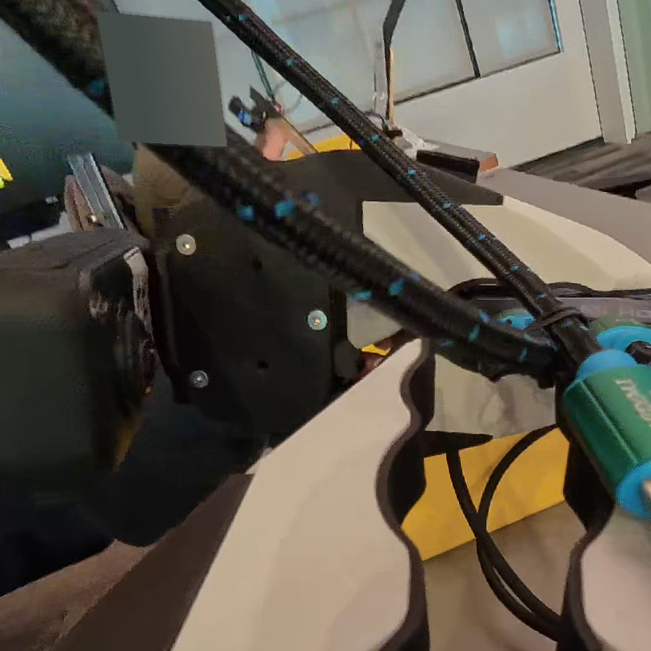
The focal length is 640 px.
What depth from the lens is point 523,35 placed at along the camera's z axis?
5107 mm

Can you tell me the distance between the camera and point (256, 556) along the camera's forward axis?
3.22 inches

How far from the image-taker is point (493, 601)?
1.276ft

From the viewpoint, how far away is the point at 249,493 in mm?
94

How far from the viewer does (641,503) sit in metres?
0.074

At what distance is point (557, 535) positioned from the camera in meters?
0.419

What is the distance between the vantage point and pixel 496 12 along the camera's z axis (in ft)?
16.609
